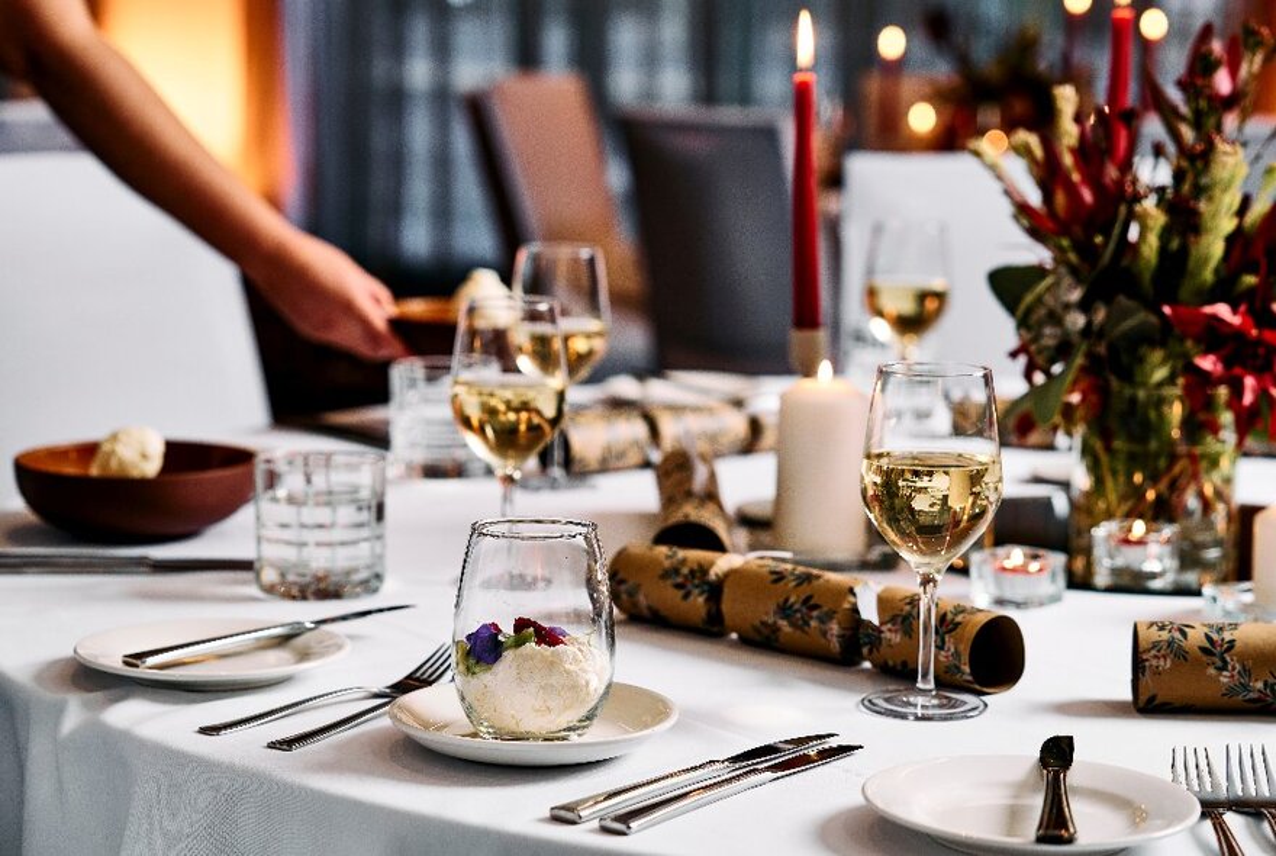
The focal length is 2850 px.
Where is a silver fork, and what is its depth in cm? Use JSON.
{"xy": [324, 697], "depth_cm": 162.2}
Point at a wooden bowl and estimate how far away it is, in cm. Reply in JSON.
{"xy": [135, 501], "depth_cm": 201.6}
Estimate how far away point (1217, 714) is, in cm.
164.7
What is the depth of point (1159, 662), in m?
1.635
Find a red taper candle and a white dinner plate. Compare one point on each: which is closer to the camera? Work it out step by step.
Red taper candle: pixel (805, 186), depth ~ 203.7 cm
White dinner plate: pixel (593, 745), depth ~ 150.0 cm
Comparison: 150.0 < 203.7
Answer: white dinner plate
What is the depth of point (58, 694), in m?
1.647
